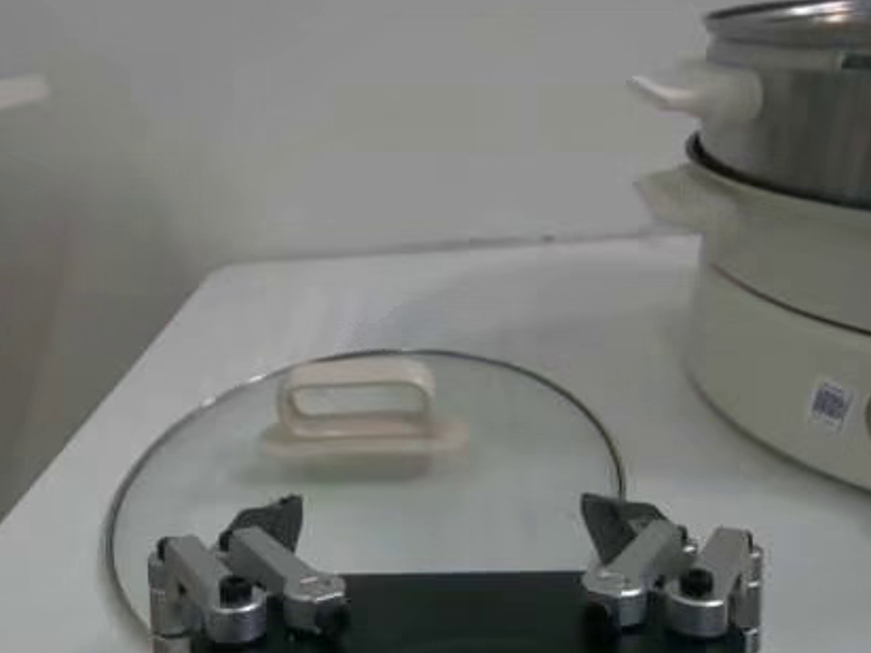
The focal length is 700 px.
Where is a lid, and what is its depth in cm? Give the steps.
Position in the image: (440, 455)
Edges: (113, 507), (610, 441)
Size in the image = sqrt((610 - 113)**2 + (507 - 441)**2) = 501 px
Physical size ~ 28.9 cm
Distance = focal length * physical size / size in the image = 700 * 28.9 / 501 = 40.4 cm
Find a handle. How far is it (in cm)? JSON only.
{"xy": [709, 91], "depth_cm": 33.0}
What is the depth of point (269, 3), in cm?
64.5
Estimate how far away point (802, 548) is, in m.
0.321
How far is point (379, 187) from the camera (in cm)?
71.8
